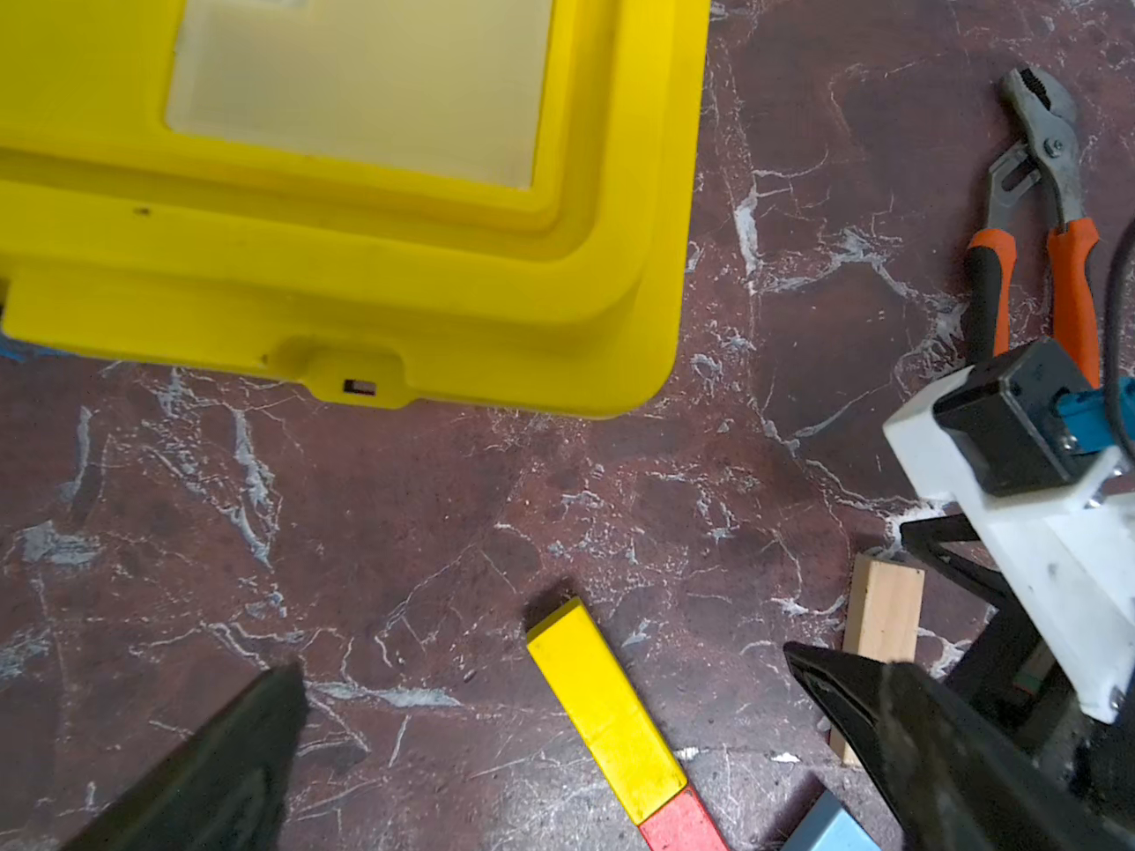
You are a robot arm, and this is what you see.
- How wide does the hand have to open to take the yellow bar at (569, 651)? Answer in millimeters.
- 29 millimeters
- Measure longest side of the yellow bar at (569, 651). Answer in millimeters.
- 94 millimeters
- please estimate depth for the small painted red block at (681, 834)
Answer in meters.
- 0.266 meters
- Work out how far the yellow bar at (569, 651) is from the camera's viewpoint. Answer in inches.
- 10.5 inches
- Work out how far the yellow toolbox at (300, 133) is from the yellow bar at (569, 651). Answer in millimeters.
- 231 millimeters
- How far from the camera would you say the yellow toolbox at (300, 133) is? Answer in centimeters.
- 11.1 centimeters
